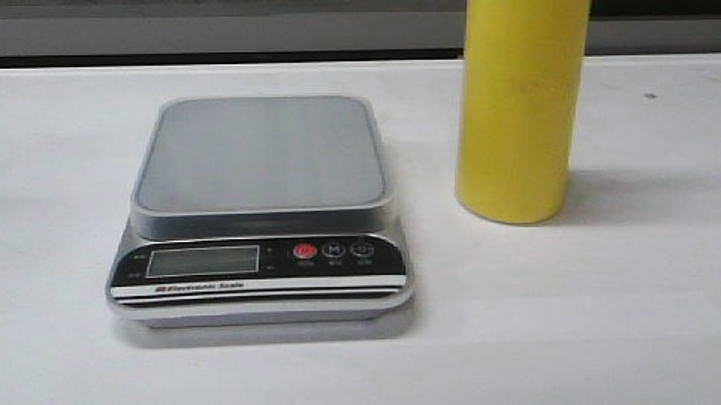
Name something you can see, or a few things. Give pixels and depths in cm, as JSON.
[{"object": "silver electronic kitchen scale", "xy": [262, 232], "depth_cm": 37.8}]
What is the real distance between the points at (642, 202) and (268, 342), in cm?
24.6
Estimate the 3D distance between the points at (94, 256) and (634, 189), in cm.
32.4
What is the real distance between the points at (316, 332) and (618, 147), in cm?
27.5
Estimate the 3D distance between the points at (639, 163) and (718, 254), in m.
0.102
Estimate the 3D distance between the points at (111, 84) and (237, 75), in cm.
10.6
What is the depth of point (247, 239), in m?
0.376
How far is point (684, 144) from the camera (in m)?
0.504
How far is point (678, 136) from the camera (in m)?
0.514
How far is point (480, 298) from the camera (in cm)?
36.4
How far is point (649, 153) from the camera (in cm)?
49.5
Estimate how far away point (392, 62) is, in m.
0.657
